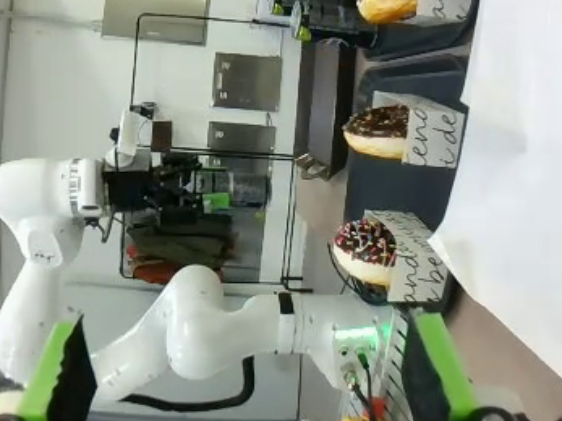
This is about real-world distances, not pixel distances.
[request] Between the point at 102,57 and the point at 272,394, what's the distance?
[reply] 2.475 m
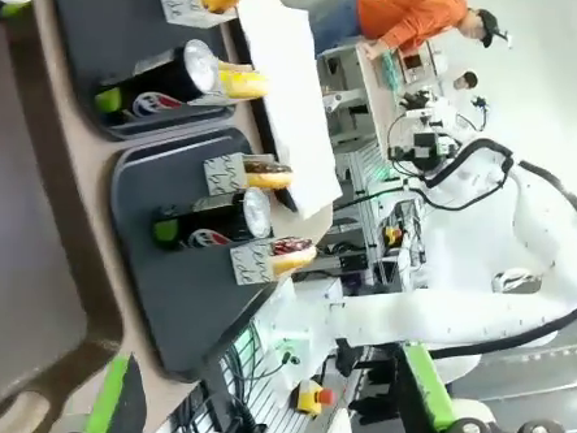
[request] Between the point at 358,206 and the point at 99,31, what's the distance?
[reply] 2.640 m
